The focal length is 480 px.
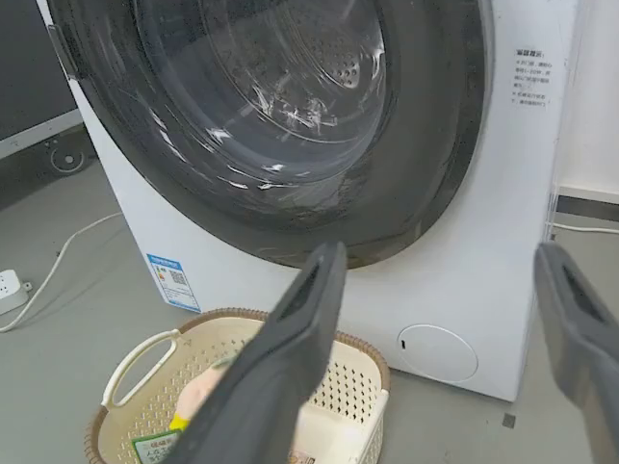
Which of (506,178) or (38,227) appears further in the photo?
(38,227)

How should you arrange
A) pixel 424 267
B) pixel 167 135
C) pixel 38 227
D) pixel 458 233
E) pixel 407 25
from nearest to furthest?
pixel 407 25 → pixel 458 233 → pixel 424 267 → pixel 167 135 → pixel 38 227

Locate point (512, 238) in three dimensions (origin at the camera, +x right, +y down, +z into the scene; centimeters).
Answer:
(20.5, 0.6, 45.2)

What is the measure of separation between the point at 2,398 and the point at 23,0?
903 millimetres

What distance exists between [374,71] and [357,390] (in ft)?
1.295

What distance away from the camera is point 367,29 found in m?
0.455

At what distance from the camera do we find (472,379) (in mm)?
613

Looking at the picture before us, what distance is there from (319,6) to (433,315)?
1.225 feet

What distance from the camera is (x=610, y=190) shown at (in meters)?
0.872

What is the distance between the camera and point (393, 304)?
0.602m

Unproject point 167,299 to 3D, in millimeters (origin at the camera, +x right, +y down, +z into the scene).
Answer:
(-236, 116, 886)

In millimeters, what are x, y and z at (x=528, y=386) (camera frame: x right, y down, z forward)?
(318, 230, 644)

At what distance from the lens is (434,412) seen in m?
0.649

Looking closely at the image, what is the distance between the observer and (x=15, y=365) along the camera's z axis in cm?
89.4

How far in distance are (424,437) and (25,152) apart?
153.5 centimetres

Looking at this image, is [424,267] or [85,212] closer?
[424,267]

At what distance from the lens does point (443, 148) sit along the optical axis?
0.389 metres

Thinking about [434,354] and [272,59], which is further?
[434,354]

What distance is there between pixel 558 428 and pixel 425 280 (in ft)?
0.965

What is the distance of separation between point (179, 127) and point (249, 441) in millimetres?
580

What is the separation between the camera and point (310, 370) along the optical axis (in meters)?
0.090

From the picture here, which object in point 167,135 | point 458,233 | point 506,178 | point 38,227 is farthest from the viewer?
point 38,227

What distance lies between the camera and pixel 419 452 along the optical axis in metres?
0.609
